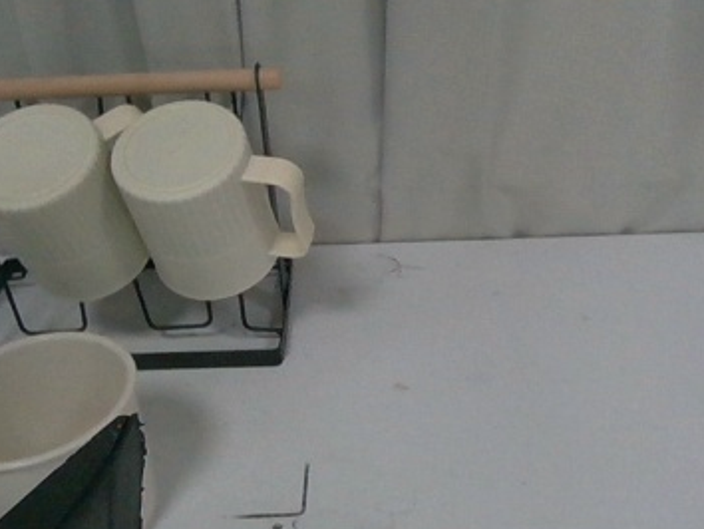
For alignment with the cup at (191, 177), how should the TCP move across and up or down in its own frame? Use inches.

It's 4.0 inches left and 4.3 inches down in the gripper's frame.

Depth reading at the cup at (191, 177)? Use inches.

That's 16.4 inches.

